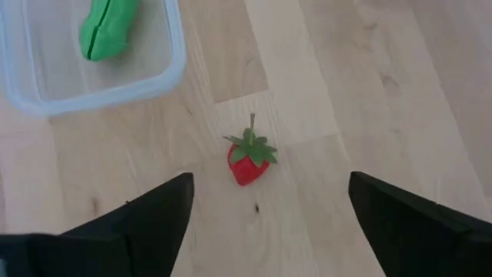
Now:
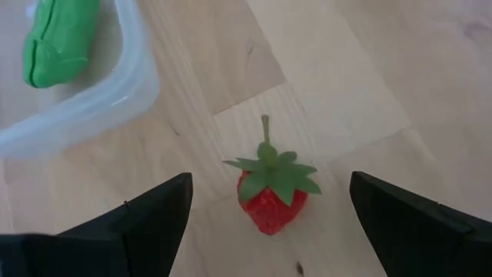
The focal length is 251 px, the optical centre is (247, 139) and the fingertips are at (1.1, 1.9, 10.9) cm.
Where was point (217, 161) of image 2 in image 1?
[214, 135]
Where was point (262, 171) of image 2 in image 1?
[245, 146]
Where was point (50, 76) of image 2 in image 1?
[102, 54]
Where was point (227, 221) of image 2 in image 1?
[216, 173]
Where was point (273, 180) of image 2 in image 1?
[251, 152]
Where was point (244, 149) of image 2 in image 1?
[233, 130]
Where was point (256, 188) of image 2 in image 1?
[240, 156]
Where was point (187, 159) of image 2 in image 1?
[194, 131]
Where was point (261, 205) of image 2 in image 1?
[242, 166]
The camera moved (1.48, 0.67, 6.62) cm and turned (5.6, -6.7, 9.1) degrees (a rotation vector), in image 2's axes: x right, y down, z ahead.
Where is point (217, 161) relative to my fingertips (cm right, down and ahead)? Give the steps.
Match in image 1: (214, 135)
Lens distortion: small
Without the rotation = (214, 135) rotated by (-5.6, 6.7, -9.1) degrees = (245, 162)
Disparity in x = 245 − 217 = 28 px
Pixels from centre = 245 − 247 = -2 px
Depth = (focal length × move right − pixels from centre × move ahead) / disparity = (251 × 1.48 − (-2) × 6.62) / 28 = (371.48 − (-13.24)) / 28 = 384.72 / 28 = 13.7 cm
Right of the camera = (x − centre x) × depth / focal length = (217 − 247) × 13.7 / 251 = -1.6 cm
Down from the camera = (y − centre y) × depth / focal length = (161 − 139) × 13.7 / 251 = 1.2 cm
From the fingertips = (right, down, depth) − fingertips = (-1.6, 1.2, 13.7) − (1.1, 1.9, 10.9) = (-2.7, -0.7, 2.8) cm
If I closed now, would that point be between the fingertips? no
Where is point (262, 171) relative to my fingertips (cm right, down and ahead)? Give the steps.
Match in image 1: (245, 146)
Lens distortion: small
Without the rotation = (245, 146) rotated by (-5.6, 6.7, -9.1) degrees = (278, 169)
Disparity in x = 278 − 262 = 16 px
Pixels from centre = 278 − 247 = 31 px
Depth = (focal length × move right − pixels from centre × move ahead) / disparity = (251 × 1.48 − 31 × 6.62) / 16 = (371.48 − 205.22) / 16 = 166.26 / 16 = 10.4 cm
Right of the camera = (x − centre x) × depth / focal length = (262 − 247) × 10.4 / 251 = 0.6 cm
Down from the camera = (y − centre y) × depth / focal length = (171 − 139) × 10.4 / 251 = 1.3 cm
From the fingertips = (right, down, depth) − fingertips = (0.6, 1.3, 10.4) − (1.1, 1.9, 10.9) = (-0.5, -0.6, -0.5) cm
If I closed now, would that point be between the fingertips? yes
